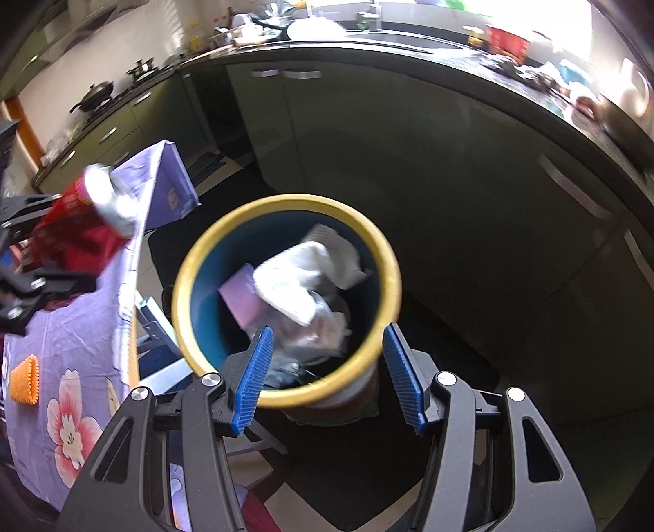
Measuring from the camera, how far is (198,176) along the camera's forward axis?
149.8 centimetres

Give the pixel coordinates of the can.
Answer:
(77, 228)

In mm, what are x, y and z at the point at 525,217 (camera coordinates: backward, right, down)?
(-315, 334, -87)

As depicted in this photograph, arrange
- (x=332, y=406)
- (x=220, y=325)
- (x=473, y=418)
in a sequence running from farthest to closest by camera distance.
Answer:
(x=332, y=406), (x=220, y=325), (x=473, y=418)

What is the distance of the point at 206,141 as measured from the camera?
1.607m

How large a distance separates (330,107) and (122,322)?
58.2 centimetres

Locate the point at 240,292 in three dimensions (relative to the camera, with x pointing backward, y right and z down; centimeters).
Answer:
(-29.2, -10.2, 2.6)

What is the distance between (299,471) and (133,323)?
758 millimetres

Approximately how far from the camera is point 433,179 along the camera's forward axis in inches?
17.24

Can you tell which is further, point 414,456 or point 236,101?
point 236,101

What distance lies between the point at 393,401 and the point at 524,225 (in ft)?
2.145

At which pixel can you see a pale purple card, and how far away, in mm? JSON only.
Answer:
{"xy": [241, 295], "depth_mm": 288}

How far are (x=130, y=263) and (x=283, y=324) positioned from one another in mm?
181

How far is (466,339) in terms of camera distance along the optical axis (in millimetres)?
707

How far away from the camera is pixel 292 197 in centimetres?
29.0

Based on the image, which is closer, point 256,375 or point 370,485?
point 256,375

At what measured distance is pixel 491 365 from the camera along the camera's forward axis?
672mm

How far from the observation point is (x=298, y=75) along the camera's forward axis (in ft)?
1.549

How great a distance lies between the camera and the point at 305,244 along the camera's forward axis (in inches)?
10.61
